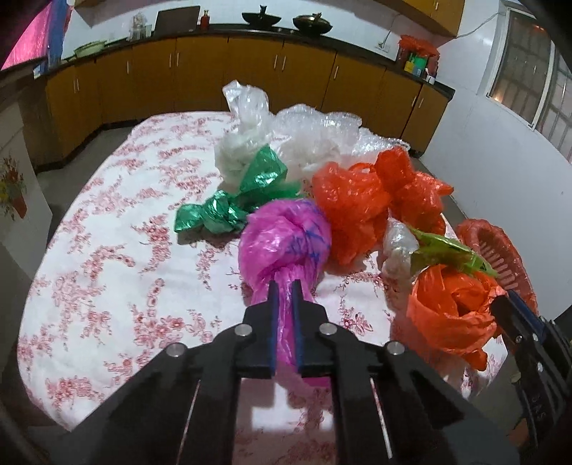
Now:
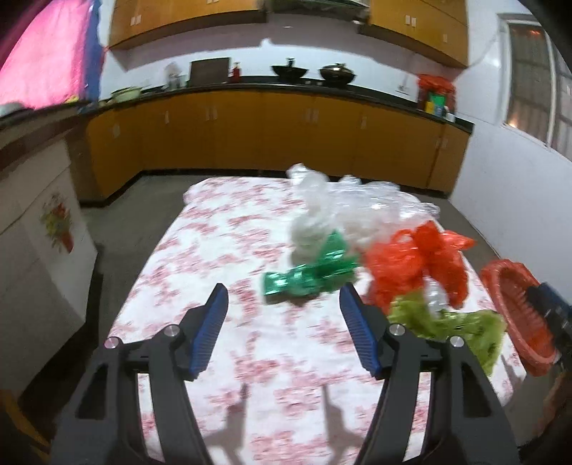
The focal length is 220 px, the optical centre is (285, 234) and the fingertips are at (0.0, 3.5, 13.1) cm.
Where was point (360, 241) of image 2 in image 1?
[306, 169]
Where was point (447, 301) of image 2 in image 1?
[417, 248]
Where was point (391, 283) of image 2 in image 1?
[346, 219]
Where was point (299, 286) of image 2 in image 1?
[216, 218]
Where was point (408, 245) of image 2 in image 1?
[368, 176]
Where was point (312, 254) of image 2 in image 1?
[242, 182]
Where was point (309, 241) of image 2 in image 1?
[238, 166]
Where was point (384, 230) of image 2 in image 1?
[338, 159]
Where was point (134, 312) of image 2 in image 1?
[49, 263]
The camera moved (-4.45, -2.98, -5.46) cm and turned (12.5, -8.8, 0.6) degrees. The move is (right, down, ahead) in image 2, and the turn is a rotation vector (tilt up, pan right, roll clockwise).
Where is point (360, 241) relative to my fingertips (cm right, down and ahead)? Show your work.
Same point in image 1: (306, 169)
Lens distortion: too large to triangulate
Depth by eye ≈ 28.4 cm
Right of the camera ≈ 10.1 cm
Down from the camera ≈ 1.1 cm
Offset = (right, down, depth) − fingertips = (10.1, 1.1, 28.4) − (0.0, 3.5, 13.1) = (10.1, -2.4, 15.3) cm
Between the fingers? no
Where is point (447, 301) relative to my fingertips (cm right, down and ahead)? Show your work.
Same point in image 1: (417, 248)
Lens distortion: too large to triangulate
Depth by eye ≈ 21.5 cm
Right of the camera ≈ 20.7 cm
Down from the camera ≈ 8.6 cm
Offset = (right, down, depth) − fingertips = (20.7, 8.6, 21.5) − (0.0, 3.5, 13.1) = (20.7, 5.1, 8.4) cm
Between the fingers? no
